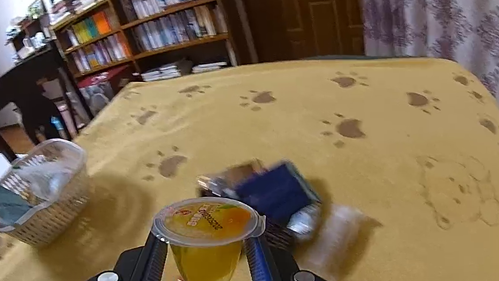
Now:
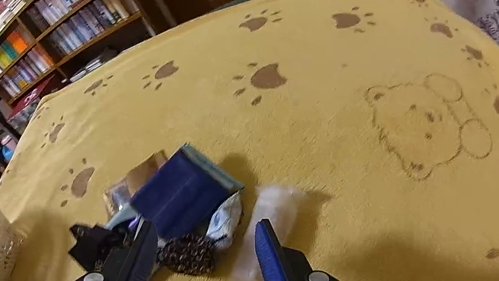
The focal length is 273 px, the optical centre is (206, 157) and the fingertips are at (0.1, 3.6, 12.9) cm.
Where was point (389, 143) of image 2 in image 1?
[429, 199]
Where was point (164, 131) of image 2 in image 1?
[258, 145]
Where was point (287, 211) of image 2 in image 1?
[352, 226]
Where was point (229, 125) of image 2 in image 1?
[314, 155]
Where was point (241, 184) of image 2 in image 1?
[321, 199]
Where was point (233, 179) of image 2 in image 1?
[317, 194]
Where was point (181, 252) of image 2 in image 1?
[271, 233]
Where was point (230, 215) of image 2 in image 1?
[311, 218]
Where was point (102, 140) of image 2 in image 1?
[196, 136]
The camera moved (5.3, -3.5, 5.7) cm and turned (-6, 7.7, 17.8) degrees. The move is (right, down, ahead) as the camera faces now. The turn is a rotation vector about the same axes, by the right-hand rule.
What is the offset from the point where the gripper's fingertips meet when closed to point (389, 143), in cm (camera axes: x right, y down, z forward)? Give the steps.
In image 1: (429, 199)
Lens distortion: too large to triangulate
Estimated depth ≈ 17.0 cm
Right of the camera ≈ 13.6 cm
Down from the camera ≈ -1.0 cm
Offset = (right, down, depth) - fingertips = (13.6, -1.0, 17.0) - (0.1, 3.6, 12.9) = (13.5, -4.6, 4.1) cm
Between the fingers? no
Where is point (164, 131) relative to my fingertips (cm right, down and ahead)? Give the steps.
In image 1: (258, 145)
Lens distortion: small
Corrected for the turn = (258, 145) rotated by (6, -7.7, -17.8) degrees = (211, 107)
Disparity in x = 211 - 164 = 47 px
Pixels from centre = 211 - 206 = 5 px
Depth = (focal length · move right - pixels from centre · move ahead) / disparity = (273 · 5.3 - 5 · 5.7) / 47 = (1446.9 - 28.5) / 47 = 1418.4 / 47 = 30.2 cm
Right of the camera = (x - centre x) · depth / focal length = (164 - 206) · 30.2 / 273 = -4.6 cm
Down from the camera = (y - centre y) · depth / focal length = (131 - 157) · 30.2 / 273 = -2.9 cm
Offset = (right, down, depth) - fingertips = (-4.6, -2.9, 30.2) - (0.1, 3.6, 12.9) = (-4.7, -6.5, 17.3) cm
Between the fingers? no
